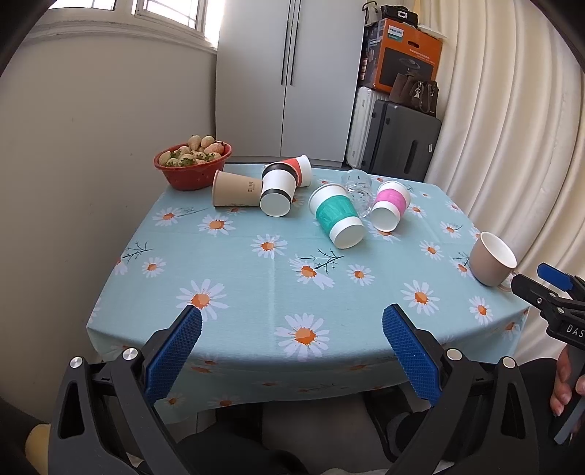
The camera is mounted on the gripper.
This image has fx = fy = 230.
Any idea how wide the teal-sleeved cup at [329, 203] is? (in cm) 6.0 cm
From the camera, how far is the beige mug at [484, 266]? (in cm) 29.9 cm
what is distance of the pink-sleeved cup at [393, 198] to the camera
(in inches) 15.4 in
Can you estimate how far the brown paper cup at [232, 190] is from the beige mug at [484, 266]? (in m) 0.482 m
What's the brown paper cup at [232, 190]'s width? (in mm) 58 mm
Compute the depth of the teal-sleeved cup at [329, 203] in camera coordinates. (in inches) 13.9 in
